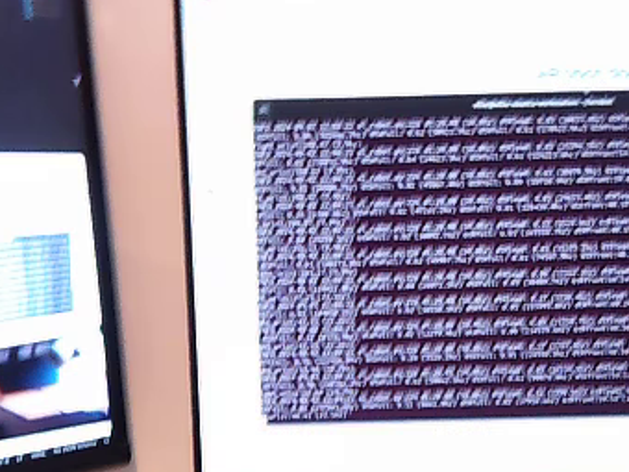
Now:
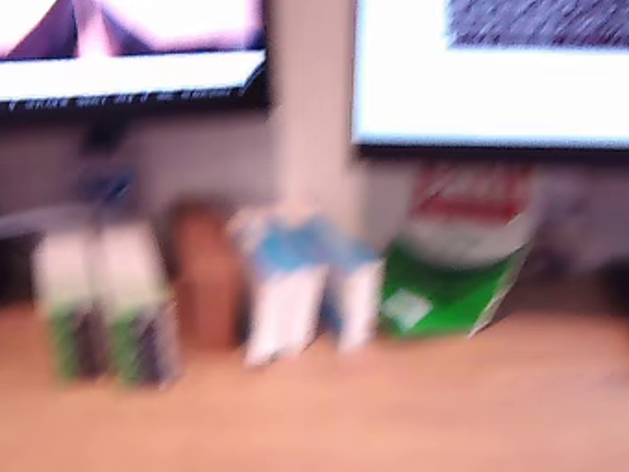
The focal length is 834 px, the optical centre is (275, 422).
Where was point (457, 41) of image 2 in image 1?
[273, 419]
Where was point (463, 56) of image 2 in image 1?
[280, 431]
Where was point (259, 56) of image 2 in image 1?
[114, 421]
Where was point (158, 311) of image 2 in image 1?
out of view
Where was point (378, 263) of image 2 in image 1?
out of view
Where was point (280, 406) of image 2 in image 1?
out of view
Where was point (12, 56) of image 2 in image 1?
out of view
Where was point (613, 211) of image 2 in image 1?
out of view
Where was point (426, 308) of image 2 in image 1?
out of view
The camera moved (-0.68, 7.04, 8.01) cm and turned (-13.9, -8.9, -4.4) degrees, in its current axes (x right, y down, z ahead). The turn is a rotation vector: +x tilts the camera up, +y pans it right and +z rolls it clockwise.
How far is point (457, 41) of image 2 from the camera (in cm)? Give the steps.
Same point in image 1: (273, 419)
Lens distortion: small
With the camera's turn undone = (273, 419) rotated by (13.9, 8.9, 4.4) degrees = (414, 216)
Shift in y = 216 - 41 = 175 px
Pixels from centre = 216 - 422 = -206 px
Depth = (focal length · move down - pixels from centre · move ahead) / shift = (834 · 7.04 - (-206) · 8.01) / 175 = (5871.36 - (-1650.06)) / 175 = 7521.42 / 175 = 43.0 cm
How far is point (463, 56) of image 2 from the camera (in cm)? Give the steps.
Same point in image 1: (280, 431)
Lens distortion: small
With the camera's turn undone = (280, 431) rotated by (13.9, 8.9, 4.4) degrees = (420, 229)
Shift in y = 229 - 56 = 173 px
Pixels from centre = 229 - 422 = -193 px
Depth = (focal length · move down - pixels from centre · move ahead) / shift = (834 · 7.04 - (-193) · 8.01) / 173 = (5871.36 - (-1545.93)) / 173 = 7417.29 / 173 = 42.9 cm
